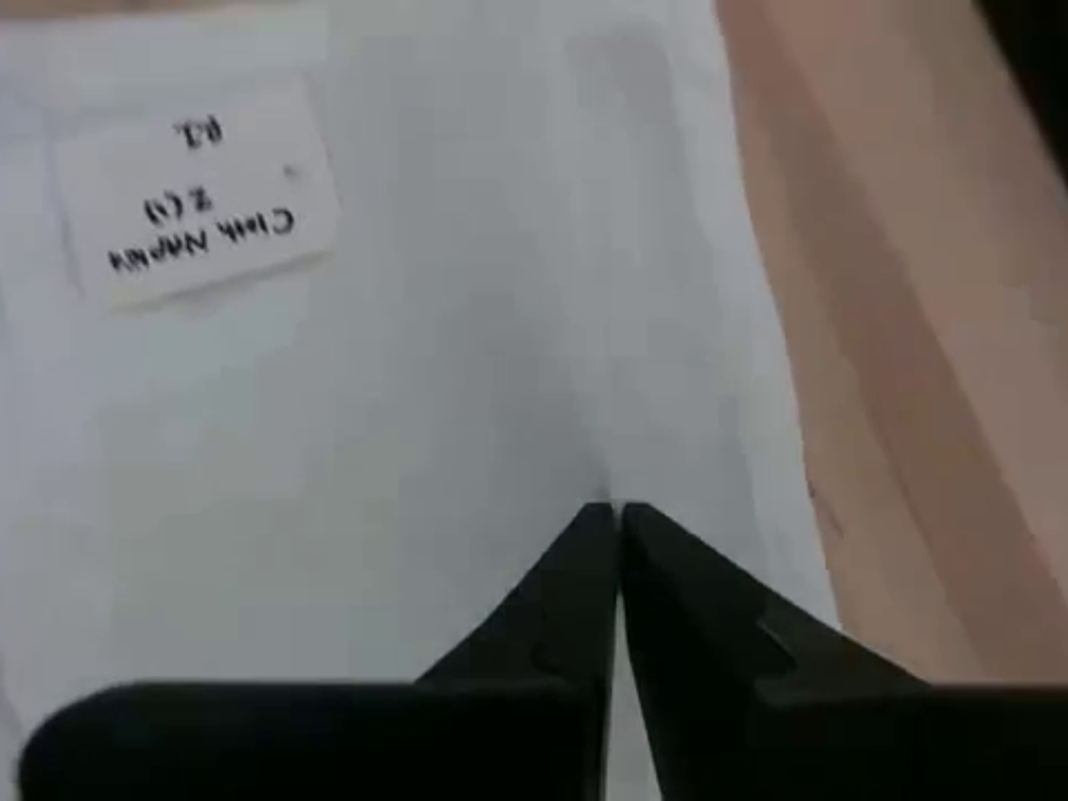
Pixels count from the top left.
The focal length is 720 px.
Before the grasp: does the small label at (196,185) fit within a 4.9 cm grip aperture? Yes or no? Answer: yes
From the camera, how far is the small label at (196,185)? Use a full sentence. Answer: The depth of the small label at (196,185) is 15.0 cm.
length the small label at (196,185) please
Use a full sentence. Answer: Tip to tip, the small label at (196,185) measures about 5.4 cm.
